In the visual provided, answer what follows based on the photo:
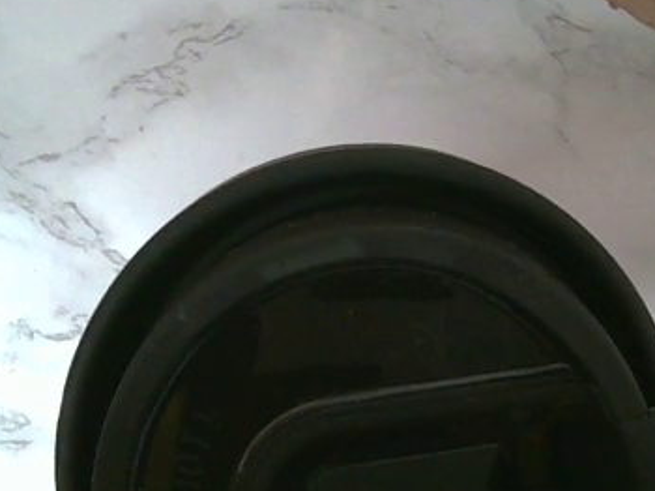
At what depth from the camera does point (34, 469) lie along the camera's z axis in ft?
0.741

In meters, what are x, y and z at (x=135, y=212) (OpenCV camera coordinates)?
(-0.055, -0.009, 0.220)

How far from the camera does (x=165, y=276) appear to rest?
10.3 centimetres

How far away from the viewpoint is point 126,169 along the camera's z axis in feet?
0.722

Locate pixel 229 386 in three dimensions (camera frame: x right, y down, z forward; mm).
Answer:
(-12, 18, 95)

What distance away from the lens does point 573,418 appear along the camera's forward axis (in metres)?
0.092

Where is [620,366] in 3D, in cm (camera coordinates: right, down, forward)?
(3.8, 1.5, 9.1)

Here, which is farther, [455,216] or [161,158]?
[161,158]

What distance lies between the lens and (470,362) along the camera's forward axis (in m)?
0.093

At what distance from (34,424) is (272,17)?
13.7 cm

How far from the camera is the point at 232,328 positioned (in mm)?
94

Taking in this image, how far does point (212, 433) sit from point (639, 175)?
0.519 ft

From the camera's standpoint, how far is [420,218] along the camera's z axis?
0.310 feet

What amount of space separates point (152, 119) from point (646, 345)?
160 mm

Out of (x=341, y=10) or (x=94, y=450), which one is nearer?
(x=94, y=450)

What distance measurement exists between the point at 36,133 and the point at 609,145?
0.541 feet

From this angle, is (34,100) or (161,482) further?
(34,100)

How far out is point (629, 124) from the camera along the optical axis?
205 millimetres

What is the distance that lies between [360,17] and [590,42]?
66 millimetres

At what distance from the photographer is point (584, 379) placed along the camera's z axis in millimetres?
92

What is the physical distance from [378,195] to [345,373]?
2.4cm
